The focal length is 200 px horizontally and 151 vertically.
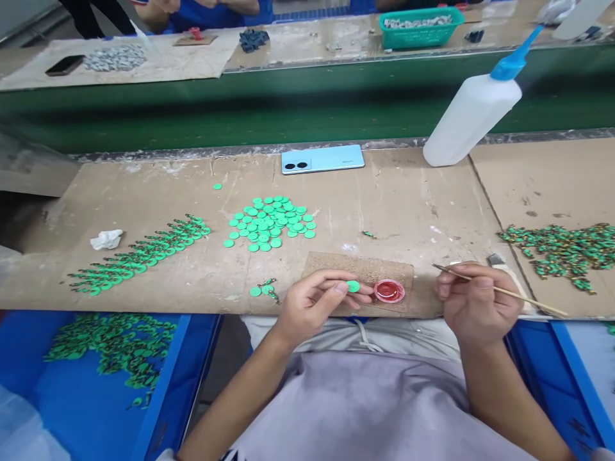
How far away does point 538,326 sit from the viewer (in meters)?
0.374

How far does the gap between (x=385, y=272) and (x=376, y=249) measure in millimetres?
49

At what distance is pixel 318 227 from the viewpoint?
350 millimetres

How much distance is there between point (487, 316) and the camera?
0.636 ft

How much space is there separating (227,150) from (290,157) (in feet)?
0.496

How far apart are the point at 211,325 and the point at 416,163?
0.657 meters

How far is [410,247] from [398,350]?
0.834 ft

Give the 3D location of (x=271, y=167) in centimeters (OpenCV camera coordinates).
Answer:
(-7.2, -17.1, 41.9)

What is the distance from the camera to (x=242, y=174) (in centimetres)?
41.7

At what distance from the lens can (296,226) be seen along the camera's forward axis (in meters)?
0.351

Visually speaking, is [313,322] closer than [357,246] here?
Yes

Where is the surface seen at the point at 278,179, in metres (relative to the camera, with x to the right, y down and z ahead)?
(-0.057, -0.134, 0.405)

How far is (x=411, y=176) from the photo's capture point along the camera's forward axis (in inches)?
14.56

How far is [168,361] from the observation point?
1.264ft

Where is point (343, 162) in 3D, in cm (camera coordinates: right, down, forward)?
(7.0, -17.5, 39.1)

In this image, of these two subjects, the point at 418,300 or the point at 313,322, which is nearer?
the point at 313,322

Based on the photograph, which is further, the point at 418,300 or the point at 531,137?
the point at 531,137

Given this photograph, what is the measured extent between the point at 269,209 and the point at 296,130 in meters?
0.269

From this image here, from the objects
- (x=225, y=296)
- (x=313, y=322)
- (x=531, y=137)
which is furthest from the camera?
(x=531, y=137)

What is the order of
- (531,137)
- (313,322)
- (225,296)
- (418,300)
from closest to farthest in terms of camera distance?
(313,322) → (418,300) → (225,296) → (531,137)

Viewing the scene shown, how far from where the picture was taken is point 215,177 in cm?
42.8

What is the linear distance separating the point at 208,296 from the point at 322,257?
0.195 metres

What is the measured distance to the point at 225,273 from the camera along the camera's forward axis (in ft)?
1.106
